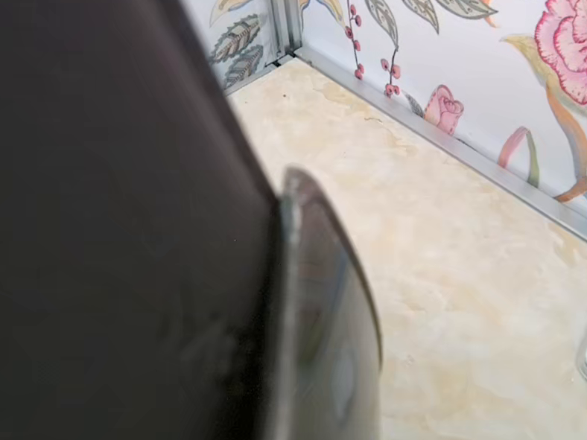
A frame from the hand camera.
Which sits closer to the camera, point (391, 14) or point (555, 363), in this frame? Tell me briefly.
Point (555, 363), by the look of it.
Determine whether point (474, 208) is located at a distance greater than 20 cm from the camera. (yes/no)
Yes.
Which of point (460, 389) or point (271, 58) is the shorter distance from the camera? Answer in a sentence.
The closer one is point (460, 389).
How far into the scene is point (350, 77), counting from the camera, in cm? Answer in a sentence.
It's 64.5 cm away.
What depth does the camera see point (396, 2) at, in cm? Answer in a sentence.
It's roughly 54.1 cm from the lens.
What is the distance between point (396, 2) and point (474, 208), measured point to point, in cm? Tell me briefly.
About 22.6 cm.
